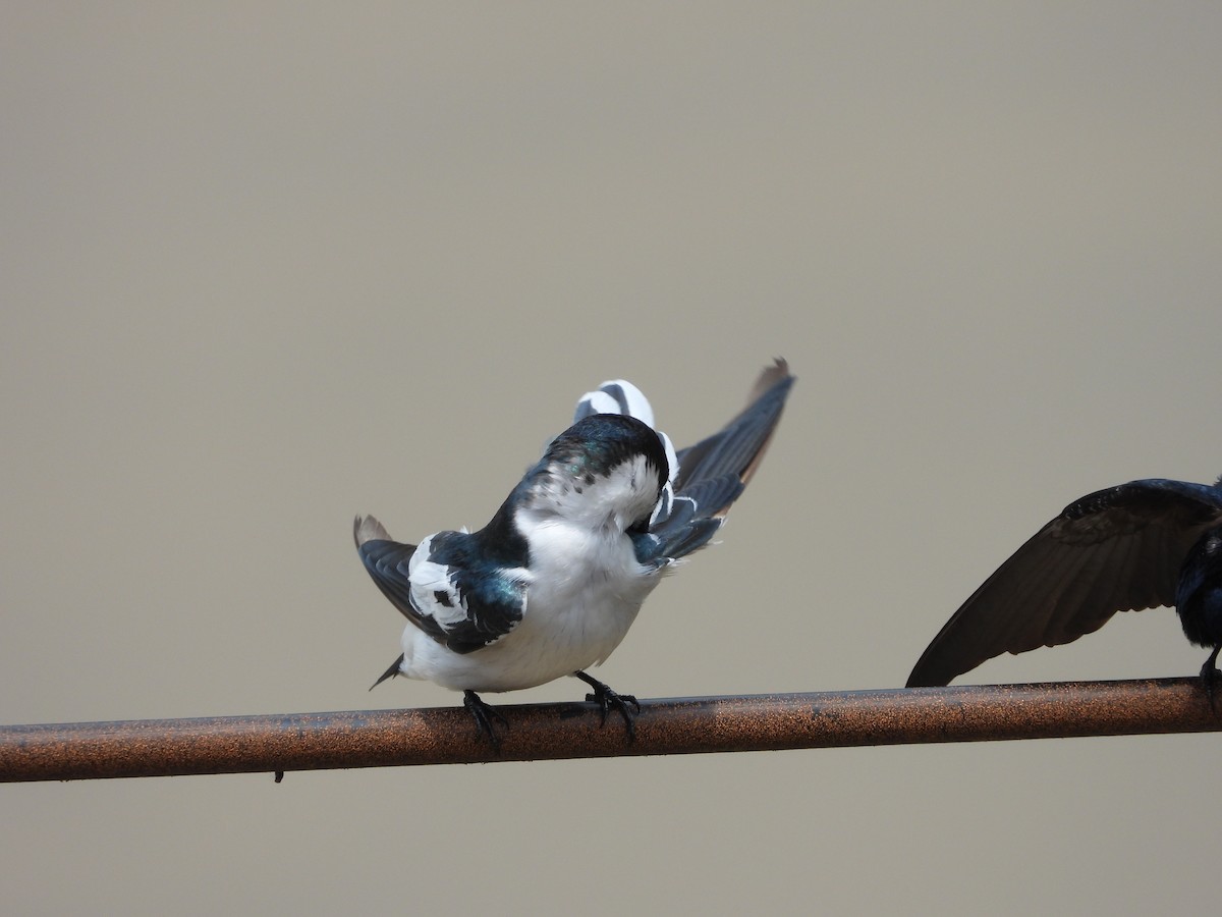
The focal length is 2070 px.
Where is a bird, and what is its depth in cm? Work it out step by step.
Pixel: (566, 550)
Opposite edges: (372, 686), (793, 378)
Size in the image = sqrt((793 - 372)^2 + (686 - 378)^2) = 522 px
Real size: about 13.8 cm
Distance = focal length * real size / size in the image = 2070 * 13.8 / 522 = 54.7 cm
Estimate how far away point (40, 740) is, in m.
0.501
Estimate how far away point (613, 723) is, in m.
0.533
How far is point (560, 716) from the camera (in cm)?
53.9
